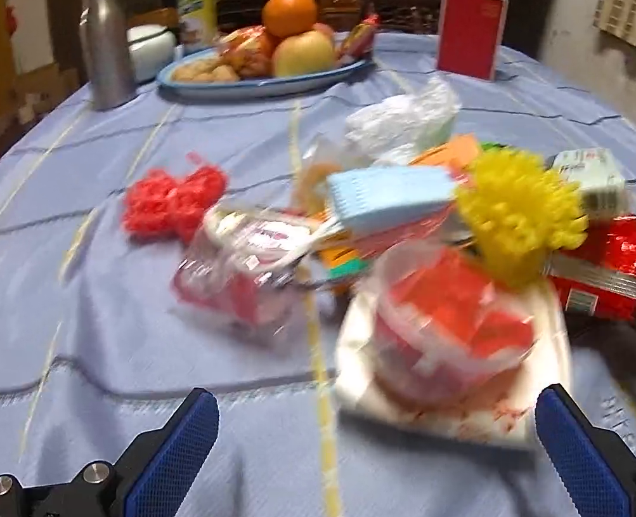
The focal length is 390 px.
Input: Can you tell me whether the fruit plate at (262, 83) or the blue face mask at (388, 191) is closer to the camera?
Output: the blue face mask
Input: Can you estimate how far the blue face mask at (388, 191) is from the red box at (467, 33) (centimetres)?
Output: approximately 50.1 cm
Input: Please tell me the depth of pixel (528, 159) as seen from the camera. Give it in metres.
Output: approximately 0.111 m
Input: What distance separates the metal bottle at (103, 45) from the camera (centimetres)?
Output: approximately 41.6 cm
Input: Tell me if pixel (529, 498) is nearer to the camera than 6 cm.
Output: no
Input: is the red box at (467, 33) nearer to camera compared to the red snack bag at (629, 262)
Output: no
